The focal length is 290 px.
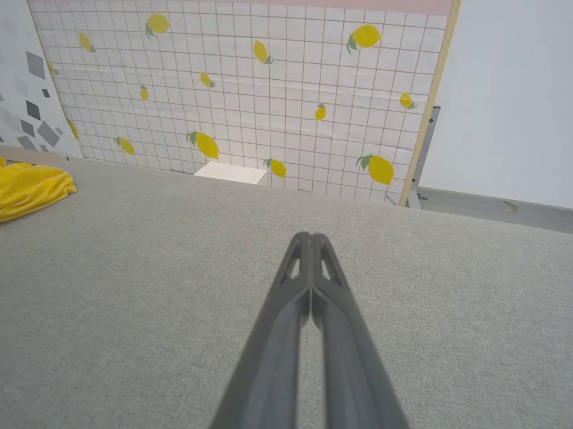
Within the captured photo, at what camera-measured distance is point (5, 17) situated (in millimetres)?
972

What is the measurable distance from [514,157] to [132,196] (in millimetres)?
1133

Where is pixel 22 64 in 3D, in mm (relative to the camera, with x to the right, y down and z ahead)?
(-960, -548, 1060)

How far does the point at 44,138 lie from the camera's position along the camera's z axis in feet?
4.060

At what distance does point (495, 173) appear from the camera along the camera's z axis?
0.999 metres

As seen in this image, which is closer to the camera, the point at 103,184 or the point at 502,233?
the point at 502,233

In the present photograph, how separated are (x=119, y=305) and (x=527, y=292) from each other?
399 millimetres

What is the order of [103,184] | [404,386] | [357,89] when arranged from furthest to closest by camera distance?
[357,89], [103,184], [404,386]

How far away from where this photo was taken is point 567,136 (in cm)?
87.4

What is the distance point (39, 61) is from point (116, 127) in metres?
0.334

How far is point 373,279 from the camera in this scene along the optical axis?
0.297 m

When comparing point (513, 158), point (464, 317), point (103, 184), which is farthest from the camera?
point (513, 158)

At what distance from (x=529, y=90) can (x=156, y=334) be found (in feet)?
3.725

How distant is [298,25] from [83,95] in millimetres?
819

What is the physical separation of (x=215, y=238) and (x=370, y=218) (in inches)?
8.07

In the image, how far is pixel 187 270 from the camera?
304 millimetres

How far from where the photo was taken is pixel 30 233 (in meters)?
0.352

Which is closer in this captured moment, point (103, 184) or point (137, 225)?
point (137, 225)

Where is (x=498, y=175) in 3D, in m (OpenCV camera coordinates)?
(0.746, -0.138, 0.999)

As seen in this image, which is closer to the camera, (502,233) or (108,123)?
(502,233)

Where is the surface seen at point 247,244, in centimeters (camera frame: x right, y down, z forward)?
(-4.4, 3.4, 33.9)

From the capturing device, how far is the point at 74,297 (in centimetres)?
27.5

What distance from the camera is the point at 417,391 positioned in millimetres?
207
